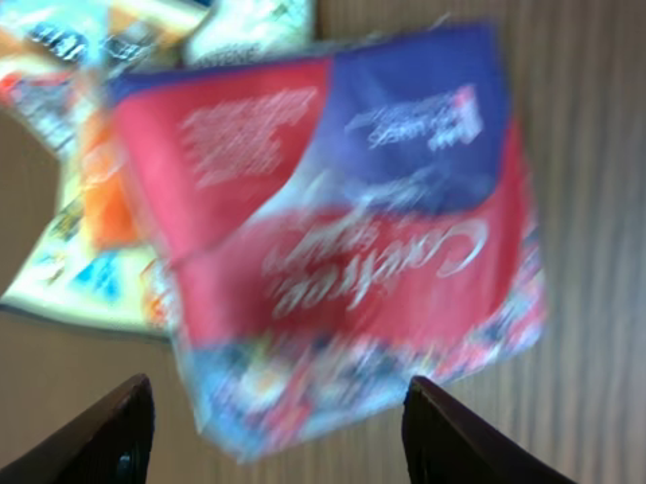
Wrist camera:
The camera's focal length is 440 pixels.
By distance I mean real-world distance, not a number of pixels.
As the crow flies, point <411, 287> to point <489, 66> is 7.6 cm.
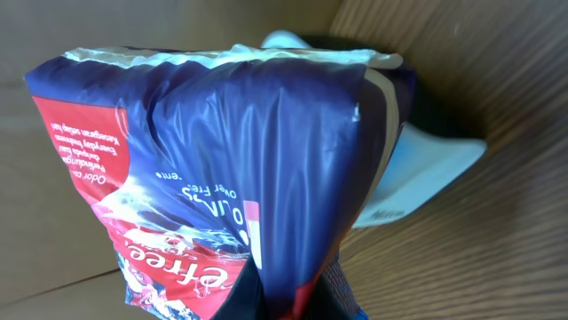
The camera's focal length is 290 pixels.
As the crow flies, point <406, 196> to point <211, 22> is 17.7 cm.
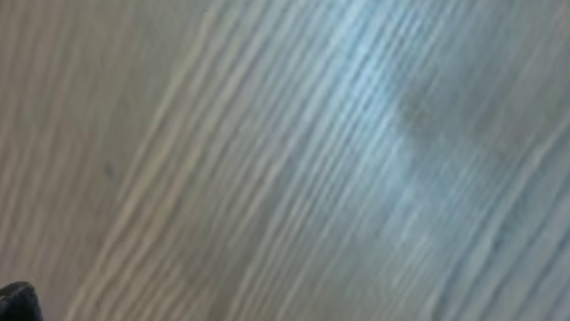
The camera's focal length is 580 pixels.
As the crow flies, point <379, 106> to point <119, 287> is 17.9 cm.
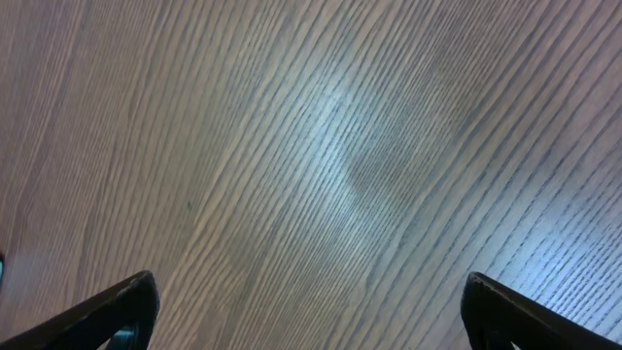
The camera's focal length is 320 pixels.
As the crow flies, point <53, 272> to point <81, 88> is 22.5 cm.
